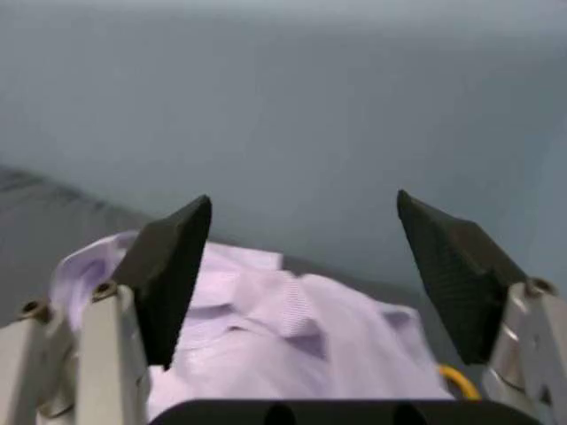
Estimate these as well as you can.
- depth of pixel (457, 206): 506 mm.
